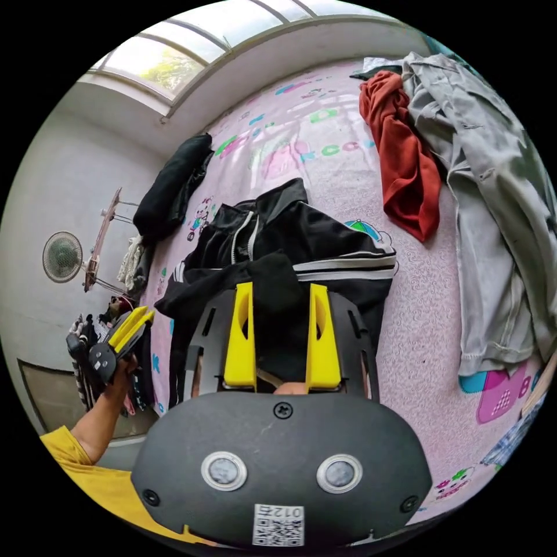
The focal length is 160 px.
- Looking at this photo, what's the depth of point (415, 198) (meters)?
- That's 0.158 m.
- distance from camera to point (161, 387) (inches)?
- About 17.7 in.
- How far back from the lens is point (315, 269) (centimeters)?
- Its depth is about 19.9 cm.
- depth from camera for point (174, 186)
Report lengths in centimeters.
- Approximately 51.5 cm.
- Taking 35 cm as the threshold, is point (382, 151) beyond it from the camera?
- Nope
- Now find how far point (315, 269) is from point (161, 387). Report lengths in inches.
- That's roughly 27.7 in.
